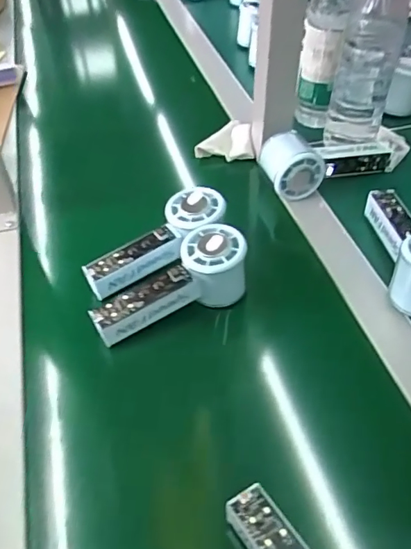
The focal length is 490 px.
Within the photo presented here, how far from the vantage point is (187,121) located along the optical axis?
126.0cm

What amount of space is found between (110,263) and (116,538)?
2.539 ft

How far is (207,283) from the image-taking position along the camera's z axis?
428 mm

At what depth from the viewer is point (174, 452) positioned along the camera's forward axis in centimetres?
104.7

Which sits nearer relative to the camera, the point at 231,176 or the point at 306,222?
the point at 306,222

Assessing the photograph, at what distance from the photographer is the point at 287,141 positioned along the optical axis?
55.6cm

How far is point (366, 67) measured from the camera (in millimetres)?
528

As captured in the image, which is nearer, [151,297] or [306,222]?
[151,297]

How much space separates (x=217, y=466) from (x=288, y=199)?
0.687m

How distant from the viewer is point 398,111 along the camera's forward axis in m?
0.697

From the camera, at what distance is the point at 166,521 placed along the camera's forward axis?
3.271 ft

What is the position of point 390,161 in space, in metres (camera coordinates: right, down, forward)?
(0.215, -0.131, 0.590)

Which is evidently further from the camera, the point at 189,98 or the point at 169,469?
the point at 189,98

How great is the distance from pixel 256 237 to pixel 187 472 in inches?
24.45

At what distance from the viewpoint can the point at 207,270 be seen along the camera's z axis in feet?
1.365

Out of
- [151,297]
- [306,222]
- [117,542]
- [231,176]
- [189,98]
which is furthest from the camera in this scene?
[189,98]

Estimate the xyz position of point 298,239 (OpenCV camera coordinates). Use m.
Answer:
(0.107, -0.040, 0.570)

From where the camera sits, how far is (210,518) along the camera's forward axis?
99.1 centimetres

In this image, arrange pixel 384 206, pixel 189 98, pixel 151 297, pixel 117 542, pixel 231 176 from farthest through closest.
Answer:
1. pixel 189 98
2. pixel 117 542
3. pixel 231 176
4. pixel 384 206
5. pixel 151 297

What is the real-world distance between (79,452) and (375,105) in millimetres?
887

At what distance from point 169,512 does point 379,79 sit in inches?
34.93

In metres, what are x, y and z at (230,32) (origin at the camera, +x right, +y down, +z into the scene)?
(0.048, -0.483, 1.001)

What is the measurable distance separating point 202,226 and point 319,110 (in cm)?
30.5
